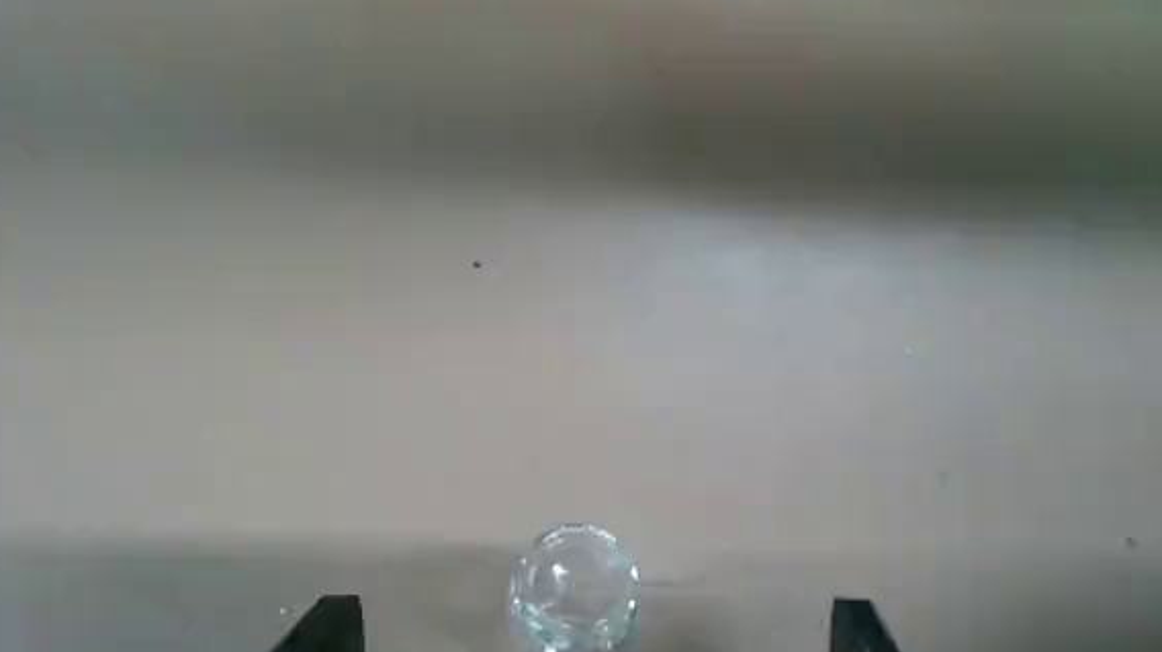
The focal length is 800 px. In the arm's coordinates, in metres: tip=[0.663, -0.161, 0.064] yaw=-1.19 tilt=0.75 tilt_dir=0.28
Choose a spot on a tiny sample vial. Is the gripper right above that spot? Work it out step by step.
Tiny sample vial: at (573, 587)
Where the gripper would land: (600, 624)
Offset right in the image ≈ -0.006 m
Offset up in the image ≈ 0.007 m
Image right, in the arm's axes = (cos(yaw), sin(yaw)) = (cos(-1.19), sin(-1.19)) = (0.372, -0.928)
Image up, in the arm's axes = (-sin(yaw), cos(yaw)) = (0.928, 0.372)
Move = offset right × image right + offset up × image up = -0.006 × (0.372, -0.928) + 0.007 × (0.928, 0.372) = (0.004, 0.008) m
Target = tip + move = (0.663, -0.161) + (0.004, 0.008) = (0.667, -0.153) m
Length of the move = √(0.004² + 0.008²) = 0.009 m
Lined up (within 0.02 m)? 0.009 < 0.02, so yes
